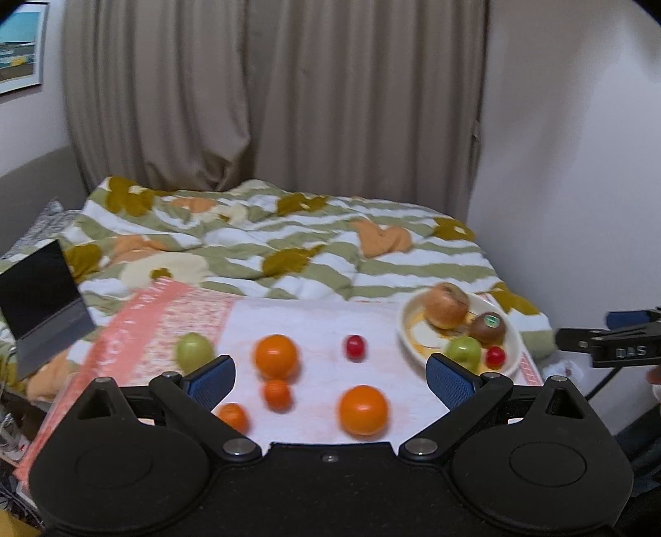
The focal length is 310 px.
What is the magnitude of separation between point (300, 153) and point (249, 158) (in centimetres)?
25.3

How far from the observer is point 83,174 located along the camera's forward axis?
1.225 meters

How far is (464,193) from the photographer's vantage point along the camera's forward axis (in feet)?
4.584

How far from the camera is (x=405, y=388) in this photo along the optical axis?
37.2 centimetres

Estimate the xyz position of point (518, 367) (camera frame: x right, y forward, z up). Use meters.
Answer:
(0.284, 0.396, -0.121)

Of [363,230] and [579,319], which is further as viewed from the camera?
[363,230]

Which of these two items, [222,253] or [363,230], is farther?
[363,230]

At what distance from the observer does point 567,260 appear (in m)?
0.756

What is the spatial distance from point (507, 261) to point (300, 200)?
36.25 inches

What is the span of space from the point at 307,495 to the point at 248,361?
1.200ft

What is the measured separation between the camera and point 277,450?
0.061 meters

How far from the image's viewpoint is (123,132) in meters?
1.157

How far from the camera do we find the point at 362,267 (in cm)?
95.8

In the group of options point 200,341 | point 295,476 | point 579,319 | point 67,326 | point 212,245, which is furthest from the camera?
point 212,245

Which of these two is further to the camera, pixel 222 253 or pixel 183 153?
pixel 183 153

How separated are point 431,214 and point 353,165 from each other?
459mm

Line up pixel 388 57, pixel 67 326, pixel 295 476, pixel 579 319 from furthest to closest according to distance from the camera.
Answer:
pixel 388 57
pixel 579 319
pixel 67 326
pixel 295 476

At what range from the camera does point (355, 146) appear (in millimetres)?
1382

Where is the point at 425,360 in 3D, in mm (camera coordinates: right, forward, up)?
(118, 369, -91)

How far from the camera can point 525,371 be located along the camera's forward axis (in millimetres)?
386

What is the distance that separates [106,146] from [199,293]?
138.0 cm

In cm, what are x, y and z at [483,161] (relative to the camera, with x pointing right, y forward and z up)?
(70.8, 122.3, 58.6)

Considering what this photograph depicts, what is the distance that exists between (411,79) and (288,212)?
857mm
